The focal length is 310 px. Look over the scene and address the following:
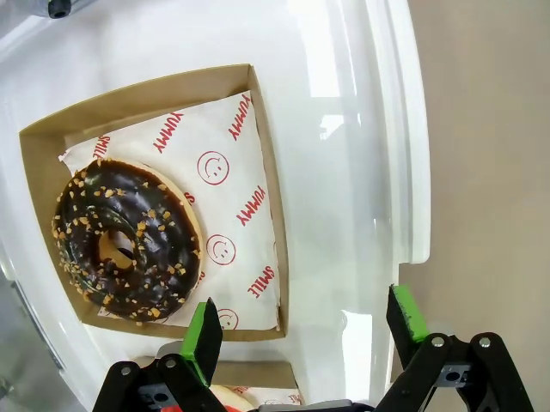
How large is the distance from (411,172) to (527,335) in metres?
0.199

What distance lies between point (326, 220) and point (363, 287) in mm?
47

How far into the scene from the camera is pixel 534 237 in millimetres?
157

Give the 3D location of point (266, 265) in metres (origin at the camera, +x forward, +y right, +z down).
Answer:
(0.172, -0.004, 0.031)

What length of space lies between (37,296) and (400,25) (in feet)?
1.007

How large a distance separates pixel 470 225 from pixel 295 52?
138mm

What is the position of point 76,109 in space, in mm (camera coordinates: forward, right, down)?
(132, -101, -52)

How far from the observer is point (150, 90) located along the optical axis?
5.17 inches

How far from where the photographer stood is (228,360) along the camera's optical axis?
19.8cm

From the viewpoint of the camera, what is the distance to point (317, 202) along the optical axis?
0.524 feet

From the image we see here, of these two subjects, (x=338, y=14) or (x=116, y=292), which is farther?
(x=116, y=292)

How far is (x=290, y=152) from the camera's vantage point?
0.501ft

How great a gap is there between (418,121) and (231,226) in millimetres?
108

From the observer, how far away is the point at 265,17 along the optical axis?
131 millimetres

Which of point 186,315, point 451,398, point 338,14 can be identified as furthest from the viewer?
point 451,398

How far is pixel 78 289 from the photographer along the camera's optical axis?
0.154 meters

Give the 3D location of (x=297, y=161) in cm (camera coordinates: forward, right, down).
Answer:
(15.4, 1.2, -2.4)

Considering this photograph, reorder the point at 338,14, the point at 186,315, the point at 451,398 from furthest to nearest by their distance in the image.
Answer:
1. the point at 451,398
2. the point at 186,315
3. the point at 338,14

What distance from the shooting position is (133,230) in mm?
143

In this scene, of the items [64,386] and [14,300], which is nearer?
[14,300]

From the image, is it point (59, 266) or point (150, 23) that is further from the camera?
point (59, 266)

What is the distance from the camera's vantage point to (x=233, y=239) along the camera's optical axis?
17.0cm

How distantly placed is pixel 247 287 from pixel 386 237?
82 millimetres
